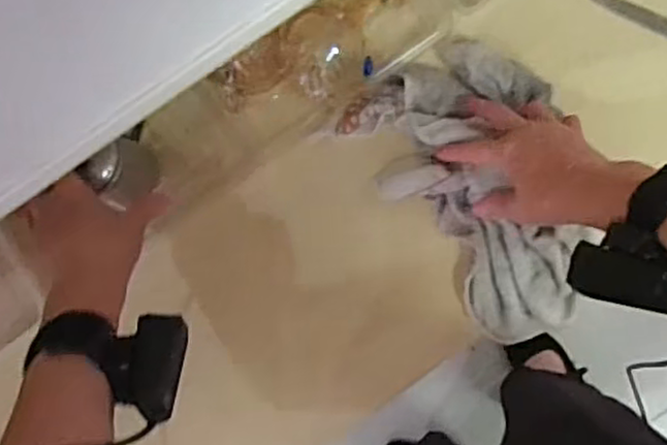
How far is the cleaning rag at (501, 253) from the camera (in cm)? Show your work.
Opposite edges: (392, 72), (572, 317)
True size ≈ 26.8 cm
Size in the image = √((572 - 392)² + (317 - 72)²) = 304 px
Focal length ≈ 720 px
Distance = focal length · true size / size in the image = 720 · 26.8 / 304 = 63.5 cm
